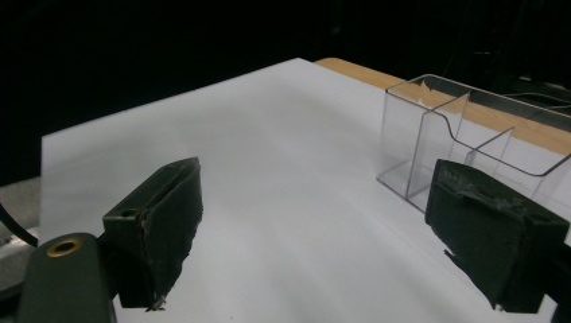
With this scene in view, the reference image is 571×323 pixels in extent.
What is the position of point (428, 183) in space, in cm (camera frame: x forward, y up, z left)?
(25.2, -2.0, -12.4)

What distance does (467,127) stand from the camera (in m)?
0.259

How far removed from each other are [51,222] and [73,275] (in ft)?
1.087

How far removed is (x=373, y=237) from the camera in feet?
0.838

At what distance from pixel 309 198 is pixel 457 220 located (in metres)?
0.224

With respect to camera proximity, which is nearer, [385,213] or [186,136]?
[385,213]

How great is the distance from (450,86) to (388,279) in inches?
6.90

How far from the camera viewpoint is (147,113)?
49.9 cm

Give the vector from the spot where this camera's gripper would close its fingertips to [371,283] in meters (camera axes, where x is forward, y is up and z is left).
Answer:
(0.110, -0.087, -0.057)

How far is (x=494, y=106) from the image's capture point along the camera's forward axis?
0.773ft

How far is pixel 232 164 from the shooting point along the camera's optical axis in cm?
36.0

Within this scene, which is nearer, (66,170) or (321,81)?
(66,170)

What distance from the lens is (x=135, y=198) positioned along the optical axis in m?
0.069

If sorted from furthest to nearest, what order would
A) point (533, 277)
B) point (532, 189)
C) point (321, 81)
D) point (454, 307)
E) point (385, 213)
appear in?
point (321, 81) > point (385, 213) > point (454, 307) > point (532, 189) > point (533, 277)

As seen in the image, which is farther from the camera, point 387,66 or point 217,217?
point 387,66

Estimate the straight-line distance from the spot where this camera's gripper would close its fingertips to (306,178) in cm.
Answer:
21.6

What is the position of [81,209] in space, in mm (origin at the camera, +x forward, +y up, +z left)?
(318, -53, 223)

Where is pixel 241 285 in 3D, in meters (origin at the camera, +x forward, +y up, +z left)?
(0.230, -0.098, 0.034)

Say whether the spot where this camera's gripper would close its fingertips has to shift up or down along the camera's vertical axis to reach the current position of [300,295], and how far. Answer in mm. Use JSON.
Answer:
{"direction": "down", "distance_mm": 95}

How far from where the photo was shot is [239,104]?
1.623 ft

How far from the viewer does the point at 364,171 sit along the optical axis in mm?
327

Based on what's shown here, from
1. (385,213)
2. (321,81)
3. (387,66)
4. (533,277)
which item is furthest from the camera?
(387,66)

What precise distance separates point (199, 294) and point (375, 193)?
7.38 inches

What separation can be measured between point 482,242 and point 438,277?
17.8cm

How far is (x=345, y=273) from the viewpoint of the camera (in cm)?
23.0

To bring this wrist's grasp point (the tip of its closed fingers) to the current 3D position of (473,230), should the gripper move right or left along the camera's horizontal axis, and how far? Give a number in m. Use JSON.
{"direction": "right", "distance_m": 0.039}

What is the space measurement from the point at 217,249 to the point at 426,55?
1.474 m
